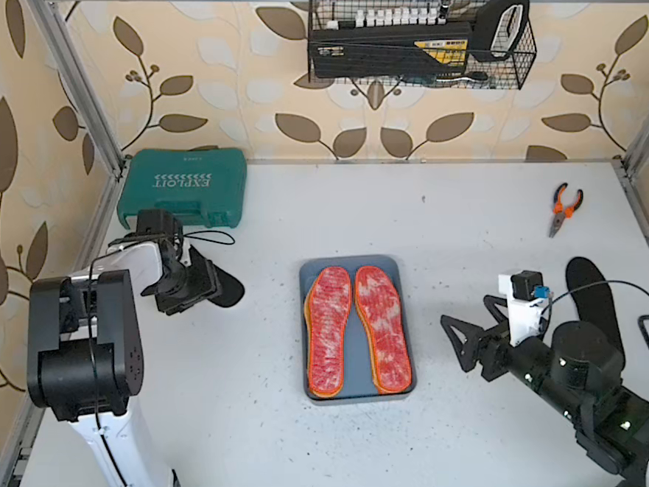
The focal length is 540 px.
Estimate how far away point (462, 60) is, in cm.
86.0
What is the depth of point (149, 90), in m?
1.12
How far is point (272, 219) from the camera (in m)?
1.12
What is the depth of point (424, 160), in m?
1.26
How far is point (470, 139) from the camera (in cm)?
121.6
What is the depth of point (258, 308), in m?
1.00
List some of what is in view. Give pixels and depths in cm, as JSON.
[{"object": "orange handled pliers", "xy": [560, 211], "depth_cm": 113.1}]
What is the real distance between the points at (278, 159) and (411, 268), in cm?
42.1
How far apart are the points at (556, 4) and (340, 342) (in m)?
0.71
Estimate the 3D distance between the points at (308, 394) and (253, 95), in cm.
60.6
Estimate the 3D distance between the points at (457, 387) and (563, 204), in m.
0.48
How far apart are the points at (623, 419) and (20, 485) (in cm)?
83.8
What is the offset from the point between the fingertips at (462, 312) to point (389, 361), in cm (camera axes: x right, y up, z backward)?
-9.4, -10.3, -12.4
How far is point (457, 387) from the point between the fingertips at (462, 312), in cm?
18.8
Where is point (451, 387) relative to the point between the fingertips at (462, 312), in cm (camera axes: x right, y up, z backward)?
0.9, -14.6, -12.4
